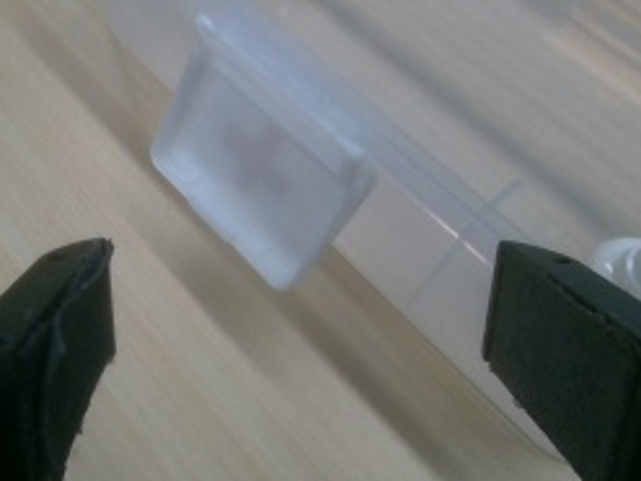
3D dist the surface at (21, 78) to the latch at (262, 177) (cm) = 16.7
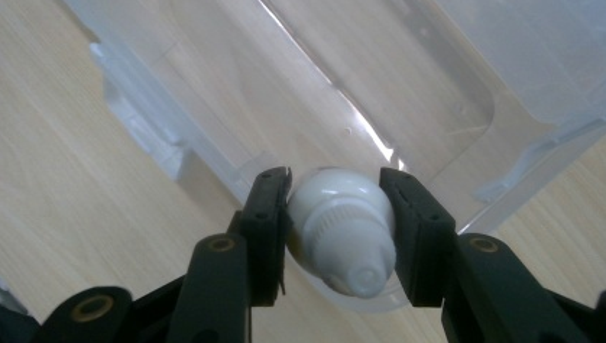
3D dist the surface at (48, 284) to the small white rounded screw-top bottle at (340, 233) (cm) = 29.2
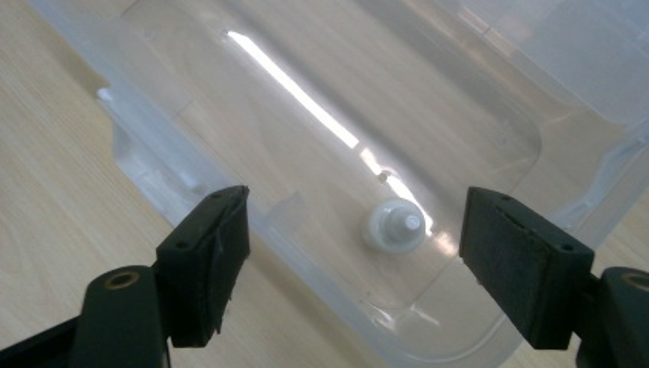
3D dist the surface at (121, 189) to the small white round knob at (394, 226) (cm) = 19.6
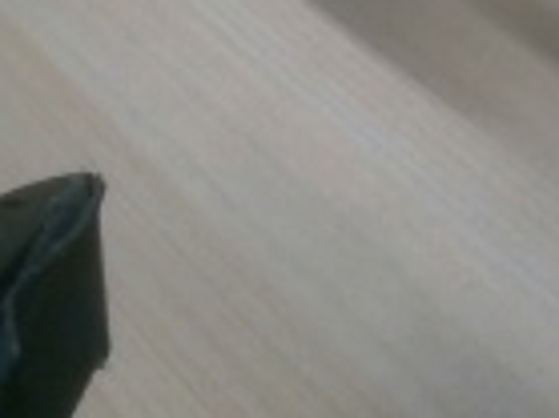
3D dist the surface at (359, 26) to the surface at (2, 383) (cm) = 12.7
